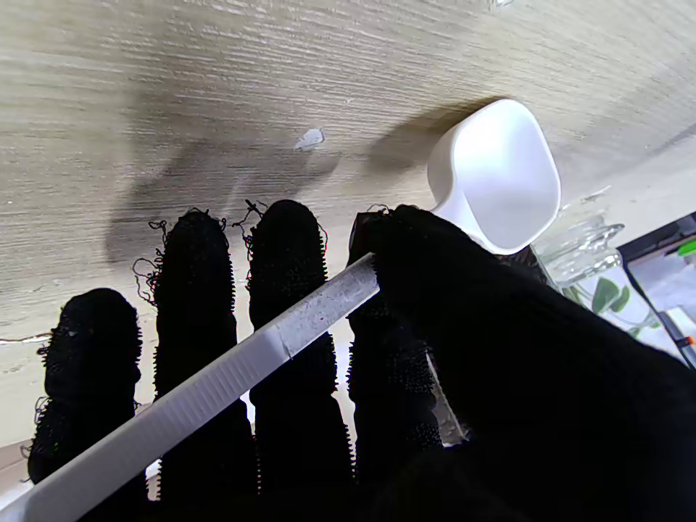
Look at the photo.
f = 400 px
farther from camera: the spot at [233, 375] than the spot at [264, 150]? No
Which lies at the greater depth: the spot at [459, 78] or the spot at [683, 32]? Between the spot at [459, 78] and the spot at [683, 32], the greater distance from the camera belongs to the spot at [683, 32].
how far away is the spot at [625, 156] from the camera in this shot The distance between the lens and the spot at [625, 156] is 26.2 cm.
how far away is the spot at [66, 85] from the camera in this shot The range from the camera to the spot at [66, 85] is 6.6 cm.
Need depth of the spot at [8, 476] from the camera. The distance from the camera to the spot at [8, 476] is 37.1 cm.
